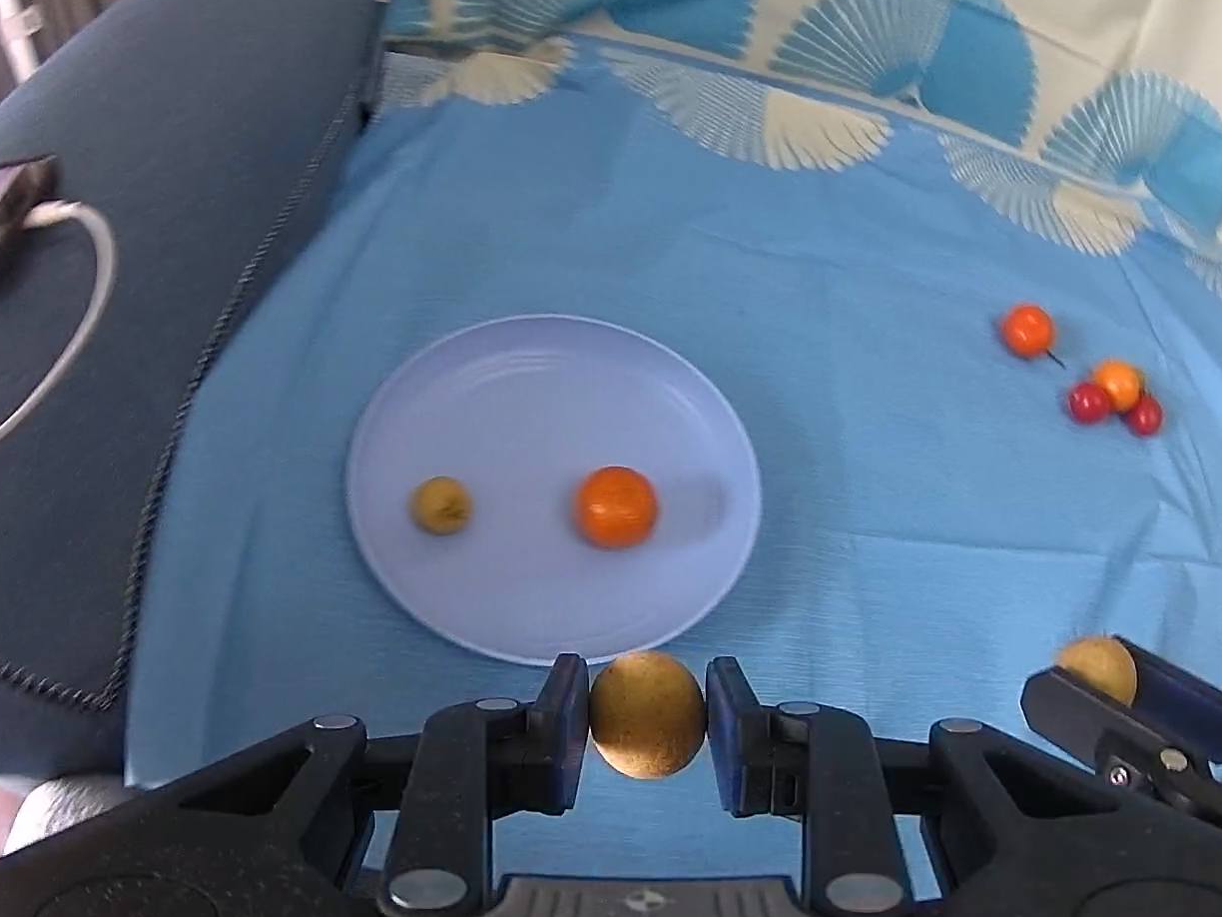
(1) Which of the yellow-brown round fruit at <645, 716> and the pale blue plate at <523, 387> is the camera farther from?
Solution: The pale blue plate.
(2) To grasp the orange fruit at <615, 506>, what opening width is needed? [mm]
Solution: 39 mm.
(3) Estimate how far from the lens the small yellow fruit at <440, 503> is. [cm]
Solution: 32.1 cm.
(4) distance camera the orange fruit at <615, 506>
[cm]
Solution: 32.7 cm.
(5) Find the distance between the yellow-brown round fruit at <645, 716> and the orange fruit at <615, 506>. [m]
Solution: 0.202 m.
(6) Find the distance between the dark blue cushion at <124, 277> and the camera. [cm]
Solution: 24.9 cm.
